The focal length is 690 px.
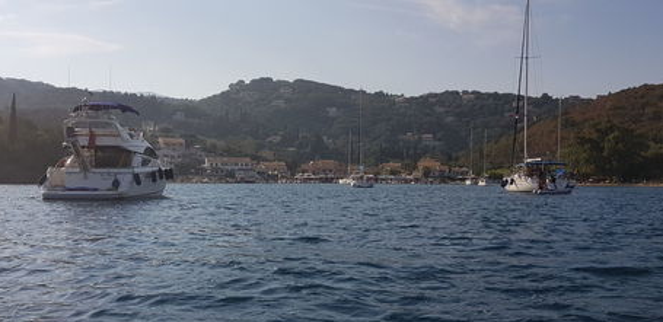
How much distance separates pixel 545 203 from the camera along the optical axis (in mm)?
53094

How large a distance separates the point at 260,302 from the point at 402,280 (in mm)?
3538

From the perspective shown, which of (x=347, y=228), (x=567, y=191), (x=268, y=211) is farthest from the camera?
(x=567, y=191)

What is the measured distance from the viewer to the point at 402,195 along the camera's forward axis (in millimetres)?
76998

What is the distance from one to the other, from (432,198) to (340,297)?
55032 mm

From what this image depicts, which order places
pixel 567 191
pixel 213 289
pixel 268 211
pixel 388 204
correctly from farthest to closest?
pixel 567 191
pixel 388 204
pixel 268 211
pixel 213 289

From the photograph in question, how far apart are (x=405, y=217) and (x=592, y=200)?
1224 inches

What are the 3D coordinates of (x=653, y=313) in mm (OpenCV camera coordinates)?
(4958, 2359, 10723)

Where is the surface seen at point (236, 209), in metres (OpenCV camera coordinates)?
(-5.90, 3.00, 42.94)

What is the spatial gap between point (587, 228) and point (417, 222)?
7.16 m

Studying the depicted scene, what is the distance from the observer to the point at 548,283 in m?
13.7

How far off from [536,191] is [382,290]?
63424 millimetres

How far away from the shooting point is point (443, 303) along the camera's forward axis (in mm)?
11326

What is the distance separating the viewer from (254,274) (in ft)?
48.3

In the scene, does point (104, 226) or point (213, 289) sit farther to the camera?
point (104, 226)

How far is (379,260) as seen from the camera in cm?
1707

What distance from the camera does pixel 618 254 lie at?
18.9m

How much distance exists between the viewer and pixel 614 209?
44.7 metres

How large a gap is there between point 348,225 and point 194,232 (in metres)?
7.04

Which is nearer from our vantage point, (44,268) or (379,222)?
(44,268)

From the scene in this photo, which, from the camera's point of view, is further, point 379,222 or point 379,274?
point 379,222

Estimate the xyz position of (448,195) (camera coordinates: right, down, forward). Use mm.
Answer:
(12604, 3800, 75166)

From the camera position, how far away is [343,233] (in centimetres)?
2480
